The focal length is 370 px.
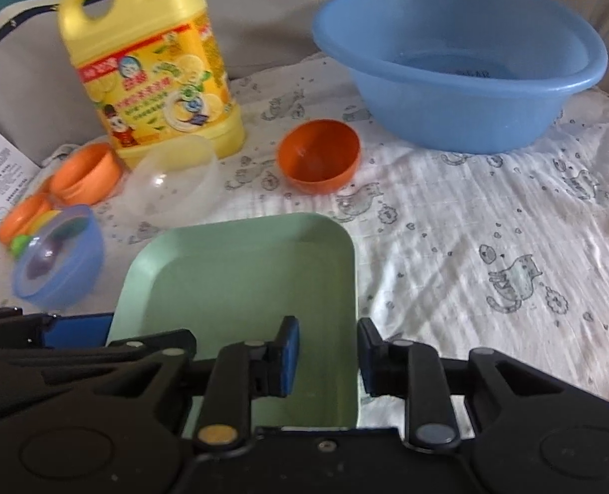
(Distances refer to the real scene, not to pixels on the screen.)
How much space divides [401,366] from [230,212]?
0.765 feet

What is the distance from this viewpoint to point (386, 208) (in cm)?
27.2

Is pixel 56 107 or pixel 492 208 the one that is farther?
pixel 56 107

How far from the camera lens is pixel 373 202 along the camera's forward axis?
278 mm

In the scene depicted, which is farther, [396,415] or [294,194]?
[294,194]

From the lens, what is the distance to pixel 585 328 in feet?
0.555

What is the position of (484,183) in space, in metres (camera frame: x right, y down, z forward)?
(0.140, -0.049, 0.263)

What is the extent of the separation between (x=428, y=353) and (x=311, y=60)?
16.09 inches

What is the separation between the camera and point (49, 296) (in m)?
0.243

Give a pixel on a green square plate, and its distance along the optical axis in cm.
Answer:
(242,287), 18.6 cm

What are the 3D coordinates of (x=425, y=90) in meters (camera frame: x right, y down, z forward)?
(0.081, -0.106, 0.227)

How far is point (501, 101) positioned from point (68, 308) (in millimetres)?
383

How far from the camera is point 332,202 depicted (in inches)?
11.35

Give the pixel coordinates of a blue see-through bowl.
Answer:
(59, 256)

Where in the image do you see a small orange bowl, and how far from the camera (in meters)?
(319, 156), 0.302 meters

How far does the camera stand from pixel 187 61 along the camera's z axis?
29.1cm

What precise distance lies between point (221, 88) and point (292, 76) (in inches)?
4.31

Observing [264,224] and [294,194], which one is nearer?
[264,224]

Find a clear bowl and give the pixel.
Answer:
(171, 187)

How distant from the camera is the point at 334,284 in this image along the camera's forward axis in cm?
17.2

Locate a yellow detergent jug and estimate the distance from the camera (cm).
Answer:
(151, 67), 29.0 cm

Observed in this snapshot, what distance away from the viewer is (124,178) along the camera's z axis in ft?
1.312

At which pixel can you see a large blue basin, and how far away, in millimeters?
(456, 61), 377 millimeters
